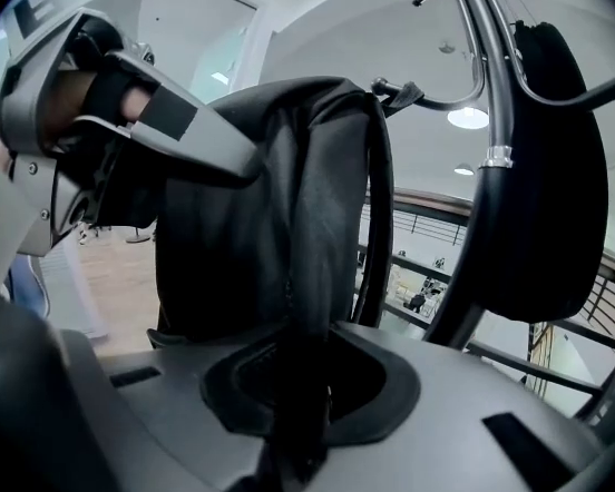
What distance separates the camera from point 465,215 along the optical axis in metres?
0.331

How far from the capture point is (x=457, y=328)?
125mm

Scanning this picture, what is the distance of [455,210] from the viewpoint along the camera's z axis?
1.141 feet

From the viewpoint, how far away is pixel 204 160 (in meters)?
0.065

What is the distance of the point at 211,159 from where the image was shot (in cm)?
6.6
